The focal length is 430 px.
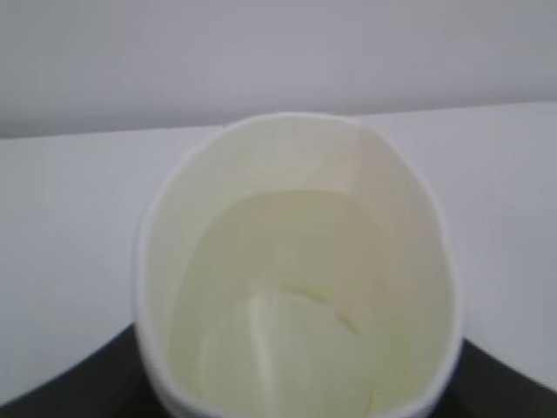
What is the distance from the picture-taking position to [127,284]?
0.781 feet

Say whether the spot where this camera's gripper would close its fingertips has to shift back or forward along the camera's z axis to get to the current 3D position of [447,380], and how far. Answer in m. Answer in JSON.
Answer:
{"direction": "back", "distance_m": 0.048}

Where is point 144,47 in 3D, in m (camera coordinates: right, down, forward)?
(-0.111, -0.121, 0.354)

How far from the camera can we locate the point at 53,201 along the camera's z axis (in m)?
0.300

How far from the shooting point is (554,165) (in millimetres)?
349

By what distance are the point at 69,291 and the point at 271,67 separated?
248 mm

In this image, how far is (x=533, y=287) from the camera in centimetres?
24.2

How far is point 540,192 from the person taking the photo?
318 millimetres

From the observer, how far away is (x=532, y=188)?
322 millimetres

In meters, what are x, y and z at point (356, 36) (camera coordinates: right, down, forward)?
(0.068, -0.139, 0.378)

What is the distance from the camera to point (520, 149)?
369mm

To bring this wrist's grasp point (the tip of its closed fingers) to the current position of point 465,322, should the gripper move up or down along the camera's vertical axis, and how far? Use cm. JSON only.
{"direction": "down", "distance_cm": 3.4}

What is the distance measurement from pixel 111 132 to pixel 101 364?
33.8 cm

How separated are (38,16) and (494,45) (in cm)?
39.3

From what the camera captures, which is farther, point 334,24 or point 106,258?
point 334,24

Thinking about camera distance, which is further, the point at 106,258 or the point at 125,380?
the point at 106,258

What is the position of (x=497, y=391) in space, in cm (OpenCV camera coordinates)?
(3.4, 3.0, 6.7)

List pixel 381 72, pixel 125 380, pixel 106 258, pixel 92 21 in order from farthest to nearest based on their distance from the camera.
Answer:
pixel 381 72 > pixel 92 21 > pixel 106 258 > pixel 125 380

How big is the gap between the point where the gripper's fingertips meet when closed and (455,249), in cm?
18.1

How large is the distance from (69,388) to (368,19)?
368 mm

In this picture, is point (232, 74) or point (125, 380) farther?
point (232, 74)

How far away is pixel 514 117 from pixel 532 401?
0.418 metres

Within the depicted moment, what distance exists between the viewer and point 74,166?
337 mm

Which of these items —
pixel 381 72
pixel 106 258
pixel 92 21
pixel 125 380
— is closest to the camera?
pixel 125 380

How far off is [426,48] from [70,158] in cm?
32.6

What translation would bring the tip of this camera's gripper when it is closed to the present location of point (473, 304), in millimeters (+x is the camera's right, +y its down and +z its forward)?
(102, 27, 111)

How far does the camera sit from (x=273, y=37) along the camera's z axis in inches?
14.44
